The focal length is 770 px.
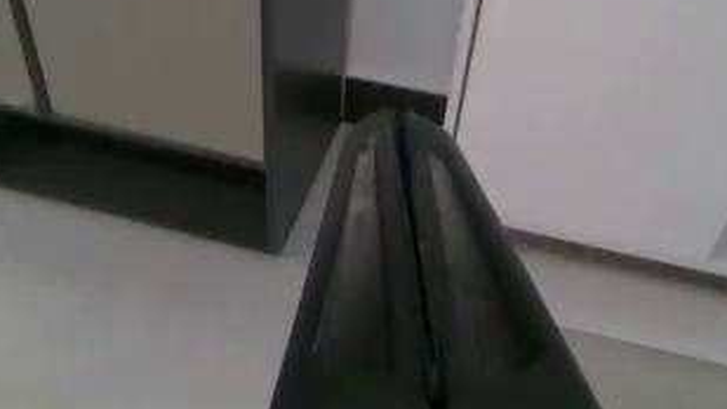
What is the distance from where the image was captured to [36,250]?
34.15 inches

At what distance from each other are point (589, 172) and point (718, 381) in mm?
297

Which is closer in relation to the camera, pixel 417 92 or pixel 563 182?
pixel 563 182

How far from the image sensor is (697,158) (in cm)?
64.8

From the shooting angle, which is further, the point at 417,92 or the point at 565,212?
the point at 417,92

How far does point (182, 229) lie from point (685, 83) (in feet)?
1.824

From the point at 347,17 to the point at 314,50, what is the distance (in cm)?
13.5

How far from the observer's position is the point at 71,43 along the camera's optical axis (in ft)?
2.395

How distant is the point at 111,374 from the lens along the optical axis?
2.508 ft

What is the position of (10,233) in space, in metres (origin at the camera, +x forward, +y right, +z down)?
(0.884, -0.413, 0.034)

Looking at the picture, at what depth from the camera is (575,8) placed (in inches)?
22.95

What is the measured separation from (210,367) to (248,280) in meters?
0.115

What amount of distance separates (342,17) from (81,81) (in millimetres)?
321

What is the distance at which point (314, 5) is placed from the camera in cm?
77.8

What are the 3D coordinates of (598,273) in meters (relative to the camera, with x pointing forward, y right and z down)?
(0.849, 0.255, 0.075)

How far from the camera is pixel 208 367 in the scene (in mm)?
777

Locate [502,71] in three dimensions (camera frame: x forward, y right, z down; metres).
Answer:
(0.638, 0.115, -0.111)

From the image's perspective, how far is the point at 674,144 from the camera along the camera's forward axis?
2.109ft

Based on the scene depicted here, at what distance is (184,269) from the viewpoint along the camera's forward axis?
0.864 meters

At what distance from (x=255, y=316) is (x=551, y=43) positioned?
0.421 meters
